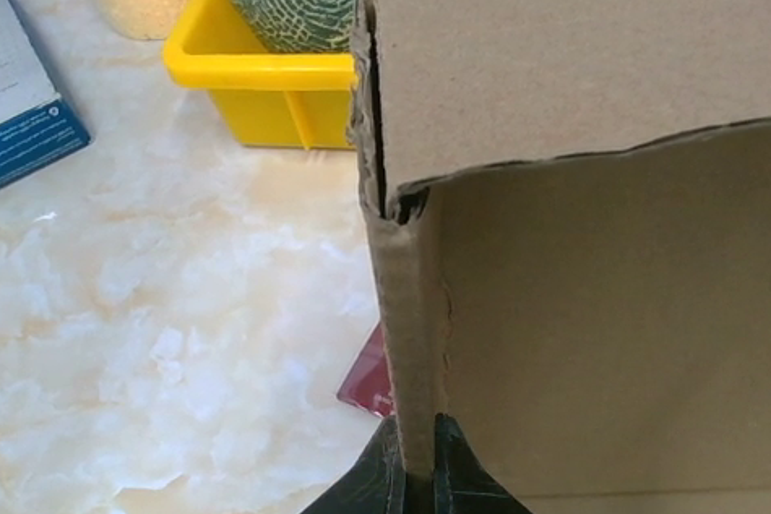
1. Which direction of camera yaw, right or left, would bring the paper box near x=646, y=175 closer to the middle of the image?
right
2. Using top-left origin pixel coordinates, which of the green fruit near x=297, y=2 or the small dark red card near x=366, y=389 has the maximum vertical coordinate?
the small dark red card
